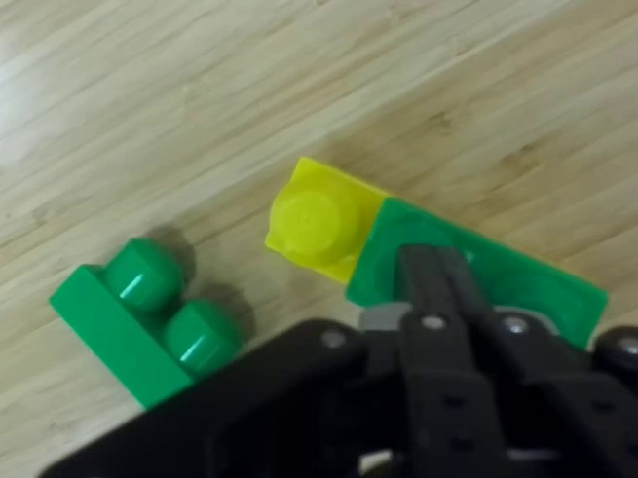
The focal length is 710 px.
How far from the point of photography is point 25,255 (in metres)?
0.289

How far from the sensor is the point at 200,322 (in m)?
0.247

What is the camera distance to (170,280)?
0.841 feet

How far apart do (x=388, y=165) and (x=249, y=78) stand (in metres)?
0.062

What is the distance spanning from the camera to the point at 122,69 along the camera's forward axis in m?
0.277

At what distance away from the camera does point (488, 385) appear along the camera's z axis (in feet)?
0.338

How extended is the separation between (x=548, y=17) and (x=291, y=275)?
127 mm

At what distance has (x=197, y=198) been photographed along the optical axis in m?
0.272

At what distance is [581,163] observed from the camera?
241 millimetres

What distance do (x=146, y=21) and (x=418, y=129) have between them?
0.374 feet

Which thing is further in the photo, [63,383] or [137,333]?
[63,383]

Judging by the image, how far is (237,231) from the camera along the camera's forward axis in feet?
0.881

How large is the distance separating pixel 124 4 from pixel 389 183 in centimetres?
12.6

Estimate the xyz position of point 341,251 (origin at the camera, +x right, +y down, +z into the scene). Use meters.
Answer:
(0.007, 0.004, 0.211)

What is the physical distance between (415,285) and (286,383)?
1.90 inches

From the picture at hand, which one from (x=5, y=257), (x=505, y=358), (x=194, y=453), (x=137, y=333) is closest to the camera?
(x=194, y=453)

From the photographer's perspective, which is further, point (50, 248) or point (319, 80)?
point (50, 248)

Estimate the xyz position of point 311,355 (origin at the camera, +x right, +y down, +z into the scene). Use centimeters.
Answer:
(-0.1, 1.9, 11.5)

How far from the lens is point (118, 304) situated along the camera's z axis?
0.248 meters

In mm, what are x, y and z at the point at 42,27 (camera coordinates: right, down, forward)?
(-112, -86, 284)

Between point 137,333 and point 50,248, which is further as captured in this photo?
point 50,248

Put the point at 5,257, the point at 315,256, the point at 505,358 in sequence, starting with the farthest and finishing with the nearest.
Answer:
the point at 5,257 → the point at 315,256 → the point at 505,358

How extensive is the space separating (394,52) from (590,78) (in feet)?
0.220
